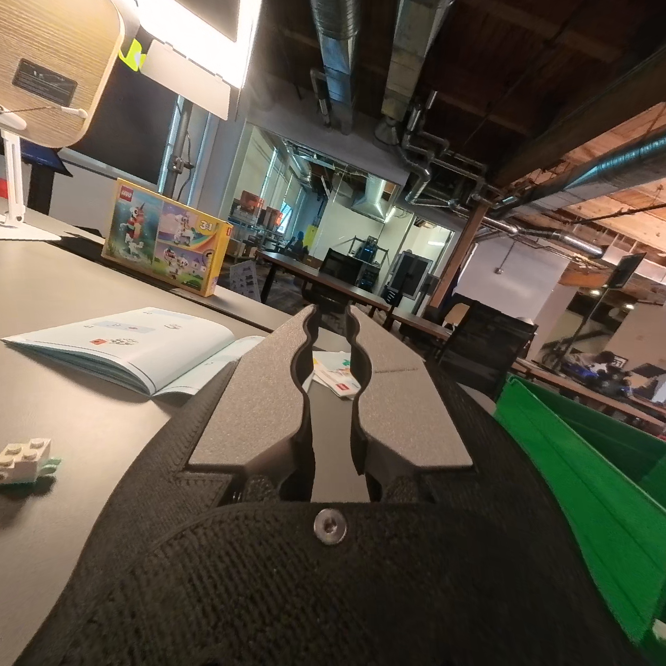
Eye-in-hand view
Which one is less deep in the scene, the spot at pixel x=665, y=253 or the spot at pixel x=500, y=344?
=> spot at pixel x=500, y=344
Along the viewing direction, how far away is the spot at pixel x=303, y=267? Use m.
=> 2.55
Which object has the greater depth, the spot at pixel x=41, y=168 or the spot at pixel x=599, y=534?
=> spot at pixel x=41, y=168
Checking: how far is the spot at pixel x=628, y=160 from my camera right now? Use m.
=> 2.47
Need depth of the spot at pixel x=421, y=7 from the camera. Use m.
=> 2.11
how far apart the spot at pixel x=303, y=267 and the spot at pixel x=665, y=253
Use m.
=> 6.57
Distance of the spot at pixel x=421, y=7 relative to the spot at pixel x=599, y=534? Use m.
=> 3.26
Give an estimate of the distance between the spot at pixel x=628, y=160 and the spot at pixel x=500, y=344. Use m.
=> 2.25
